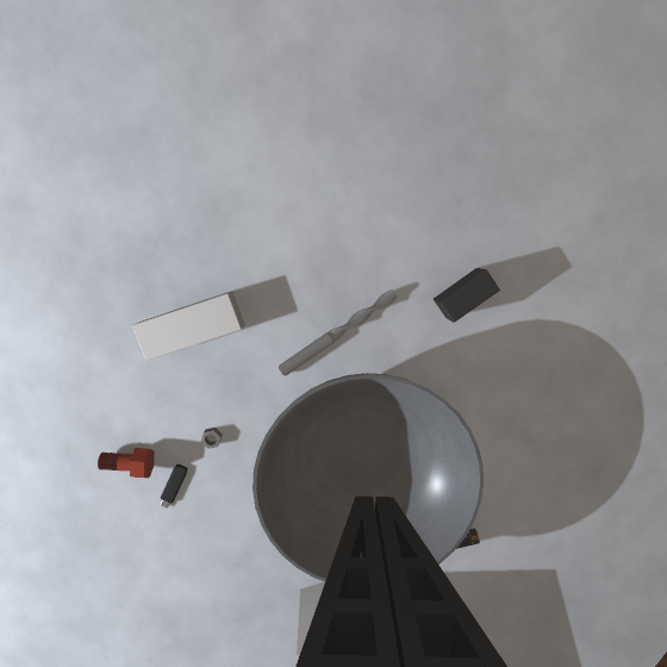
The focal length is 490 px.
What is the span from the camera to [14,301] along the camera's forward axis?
426 mm

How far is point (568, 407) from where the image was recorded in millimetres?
459

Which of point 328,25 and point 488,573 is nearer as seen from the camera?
point 328,25

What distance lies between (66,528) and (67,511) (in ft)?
0.058

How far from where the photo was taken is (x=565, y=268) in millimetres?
434

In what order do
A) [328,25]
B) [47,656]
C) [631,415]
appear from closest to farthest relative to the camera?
1. [328,25]
2. [631,415]
3. [47,656]

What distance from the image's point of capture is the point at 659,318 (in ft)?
1.460

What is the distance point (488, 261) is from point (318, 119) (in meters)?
0.189

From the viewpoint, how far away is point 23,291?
425mm

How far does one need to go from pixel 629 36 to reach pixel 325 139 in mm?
261

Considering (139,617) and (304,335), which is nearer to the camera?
(304,335)

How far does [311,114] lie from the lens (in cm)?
40.4

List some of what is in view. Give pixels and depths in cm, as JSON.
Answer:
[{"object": "nut", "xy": [210, 443], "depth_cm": 45.0}, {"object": "bolt", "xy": [129, 462], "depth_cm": 43.6}, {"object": "plug", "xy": [173, 485], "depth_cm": 45.7}, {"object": "block", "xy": [466, 294], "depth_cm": 40.7}, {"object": "bowl", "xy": [366, 460], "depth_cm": 45.9}]

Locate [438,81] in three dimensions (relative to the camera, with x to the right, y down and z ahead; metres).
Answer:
(0.086, -0.207, 0.402)

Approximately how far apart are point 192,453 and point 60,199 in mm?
249

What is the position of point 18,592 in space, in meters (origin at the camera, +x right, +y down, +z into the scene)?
(-0.308, 0.253, 0.479)

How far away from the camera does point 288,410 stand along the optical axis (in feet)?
1.266

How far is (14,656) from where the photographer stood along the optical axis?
1.615ft
